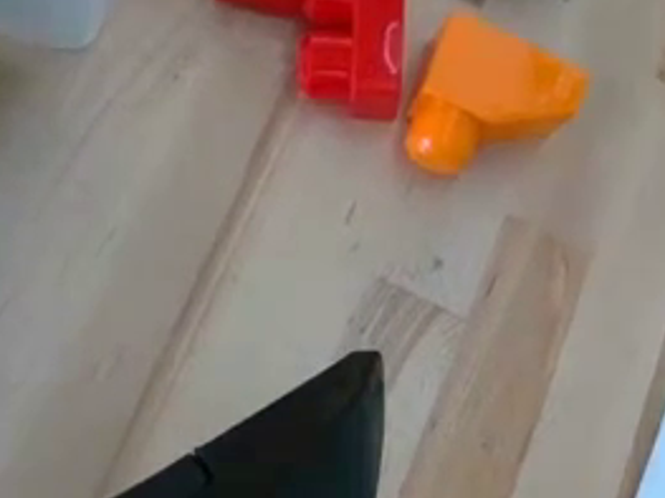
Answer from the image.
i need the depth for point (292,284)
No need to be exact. It's roughly 32 centimetres from the lens.
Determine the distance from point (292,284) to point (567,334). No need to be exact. The distance is about 12 centimetres.
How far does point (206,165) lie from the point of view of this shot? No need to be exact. It's 33 centimetres away.
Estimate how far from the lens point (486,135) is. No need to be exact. I'd estimate 33 centimetres.
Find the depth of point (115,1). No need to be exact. About 33 centimetres from the camera.
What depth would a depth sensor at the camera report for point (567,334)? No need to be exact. Somewhere near 33 centimetres.
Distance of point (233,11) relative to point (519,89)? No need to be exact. My estimate is 12 centimetres.
